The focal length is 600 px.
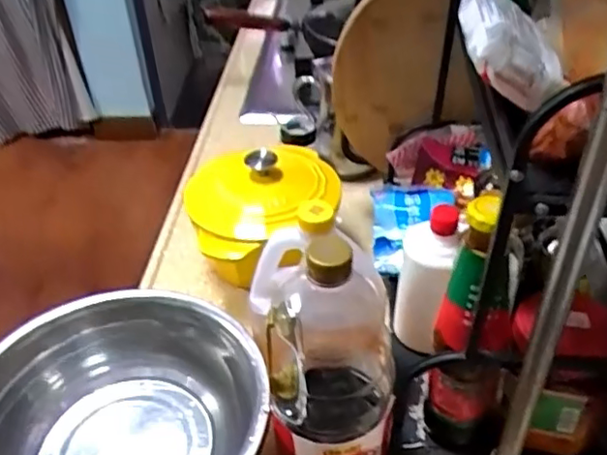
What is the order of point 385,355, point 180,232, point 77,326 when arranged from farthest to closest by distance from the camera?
point 180,232 > point 77,326 > point 385,355

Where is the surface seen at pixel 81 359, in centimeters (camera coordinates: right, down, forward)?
(-23.4, 14.0, 65.0)

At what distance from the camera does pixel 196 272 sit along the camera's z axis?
0.854 meters

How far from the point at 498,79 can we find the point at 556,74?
49 millimetres

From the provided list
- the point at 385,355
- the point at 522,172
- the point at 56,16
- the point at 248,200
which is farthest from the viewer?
the point at 56,16

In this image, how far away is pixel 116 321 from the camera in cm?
67.1

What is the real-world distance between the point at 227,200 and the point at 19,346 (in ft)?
0.941

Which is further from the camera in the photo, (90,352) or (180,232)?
(180,232)

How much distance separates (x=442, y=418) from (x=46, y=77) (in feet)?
6.496

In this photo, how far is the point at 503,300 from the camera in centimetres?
50.1

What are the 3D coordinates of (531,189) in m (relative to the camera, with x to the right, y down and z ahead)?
(0.155, -0.026, 0.405)

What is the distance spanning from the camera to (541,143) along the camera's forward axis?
40.3 centimetres

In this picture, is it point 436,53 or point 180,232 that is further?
point 180,232

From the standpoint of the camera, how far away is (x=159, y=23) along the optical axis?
1992 mm

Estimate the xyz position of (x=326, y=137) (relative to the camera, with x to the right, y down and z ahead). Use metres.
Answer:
(0.039, -0.149, 1.006)

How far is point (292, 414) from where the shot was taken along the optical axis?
1.718 feet

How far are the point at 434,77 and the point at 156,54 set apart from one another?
1557mm

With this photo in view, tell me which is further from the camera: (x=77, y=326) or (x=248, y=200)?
(x=248, y=200)

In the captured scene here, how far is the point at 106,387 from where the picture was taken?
2.137ft

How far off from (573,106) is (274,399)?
1.158 feet

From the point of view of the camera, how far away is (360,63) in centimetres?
68.6

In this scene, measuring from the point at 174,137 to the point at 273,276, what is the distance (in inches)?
72.40

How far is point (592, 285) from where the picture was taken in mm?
573
